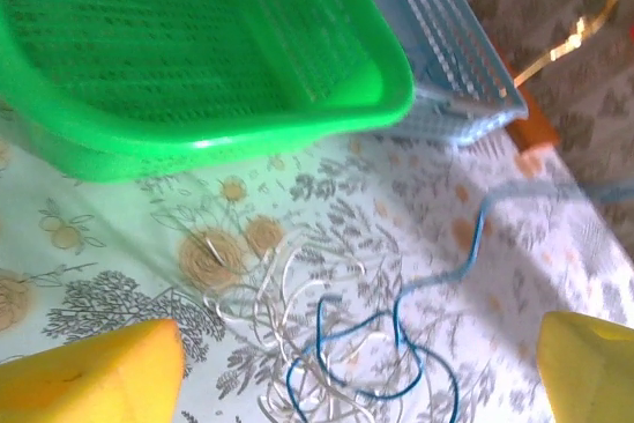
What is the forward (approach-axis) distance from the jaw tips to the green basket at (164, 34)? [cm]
28 cm

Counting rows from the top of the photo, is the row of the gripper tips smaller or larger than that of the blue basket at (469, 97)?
larger

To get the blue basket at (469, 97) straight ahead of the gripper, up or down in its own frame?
down

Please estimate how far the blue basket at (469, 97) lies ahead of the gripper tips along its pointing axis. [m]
0.33 m

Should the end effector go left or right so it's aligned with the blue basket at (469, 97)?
right

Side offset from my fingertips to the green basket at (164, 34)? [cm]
left 14 cm

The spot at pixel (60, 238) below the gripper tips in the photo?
no

